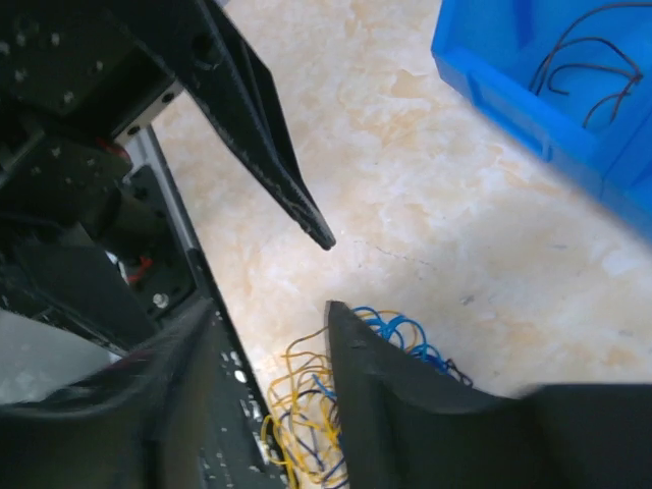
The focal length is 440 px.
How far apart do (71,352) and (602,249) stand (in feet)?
1.580

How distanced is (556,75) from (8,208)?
1.158 ft

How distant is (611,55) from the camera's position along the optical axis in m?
0.321

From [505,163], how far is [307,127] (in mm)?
186

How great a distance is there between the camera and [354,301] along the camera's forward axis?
1.106ft

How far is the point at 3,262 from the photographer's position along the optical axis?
13.7 cm

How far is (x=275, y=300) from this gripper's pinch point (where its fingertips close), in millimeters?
223

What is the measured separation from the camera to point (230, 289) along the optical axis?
0.394 meters

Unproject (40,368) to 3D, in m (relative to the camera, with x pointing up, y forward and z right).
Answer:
(-0.137, 0.455, -0.316)

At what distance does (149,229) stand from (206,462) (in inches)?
8.99

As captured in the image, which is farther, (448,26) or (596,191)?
(448,26)

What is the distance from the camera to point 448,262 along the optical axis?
318 millimetres

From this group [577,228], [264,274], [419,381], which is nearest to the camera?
[419,381]

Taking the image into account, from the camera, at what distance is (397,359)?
3.70 inches

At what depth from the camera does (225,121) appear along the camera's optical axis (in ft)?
0.415

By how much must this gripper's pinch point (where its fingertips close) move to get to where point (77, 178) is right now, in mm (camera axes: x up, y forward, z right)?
(47, 15, -79)

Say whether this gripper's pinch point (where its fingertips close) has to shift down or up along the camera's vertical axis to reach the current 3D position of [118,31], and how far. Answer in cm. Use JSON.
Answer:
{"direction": "up", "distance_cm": 8.4}

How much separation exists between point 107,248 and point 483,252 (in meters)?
0.335

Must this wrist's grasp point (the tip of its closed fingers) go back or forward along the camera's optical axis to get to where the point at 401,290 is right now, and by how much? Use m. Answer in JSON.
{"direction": "forward", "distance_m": 0.177}

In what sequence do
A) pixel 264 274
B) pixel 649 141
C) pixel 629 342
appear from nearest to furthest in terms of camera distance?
pixel 649 141 → pixel 629 342 → pixel 264 274

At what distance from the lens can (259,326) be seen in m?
0.365

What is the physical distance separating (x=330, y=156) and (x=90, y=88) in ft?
0.926

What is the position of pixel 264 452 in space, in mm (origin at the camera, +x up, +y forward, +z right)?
(-154, 320, -46)

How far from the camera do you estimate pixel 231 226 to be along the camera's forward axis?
0.422m

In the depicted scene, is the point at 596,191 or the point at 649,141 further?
the point at 596,191

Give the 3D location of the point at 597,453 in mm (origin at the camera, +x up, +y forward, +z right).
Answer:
(-15, 33, 19)
